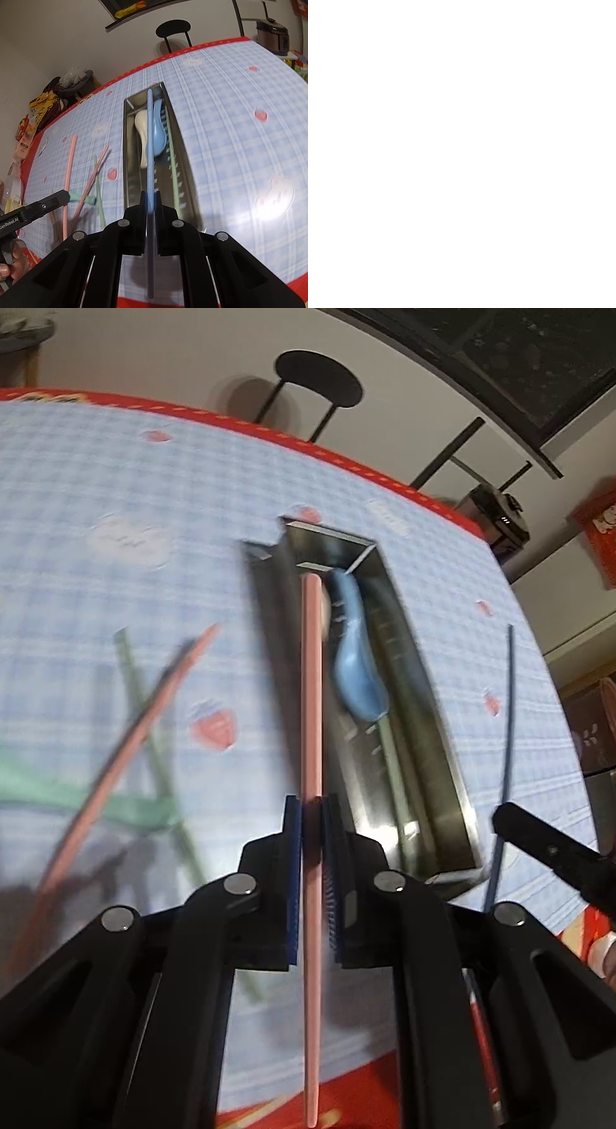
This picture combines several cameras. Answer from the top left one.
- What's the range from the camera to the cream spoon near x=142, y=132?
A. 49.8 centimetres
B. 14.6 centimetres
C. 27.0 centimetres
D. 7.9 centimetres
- C. 27.0 centimetres
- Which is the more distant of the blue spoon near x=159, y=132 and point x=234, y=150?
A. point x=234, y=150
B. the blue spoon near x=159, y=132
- B. the blue spoon near x=159, y=132
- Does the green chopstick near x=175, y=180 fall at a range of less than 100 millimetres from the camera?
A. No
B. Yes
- A. No
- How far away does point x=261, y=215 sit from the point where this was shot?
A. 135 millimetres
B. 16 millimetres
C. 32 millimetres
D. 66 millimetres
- A. 135 millimetres
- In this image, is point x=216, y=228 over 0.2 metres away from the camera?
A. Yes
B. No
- B. No
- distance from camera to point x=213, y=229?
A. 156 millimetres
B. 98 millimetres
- A. 156 millimetres
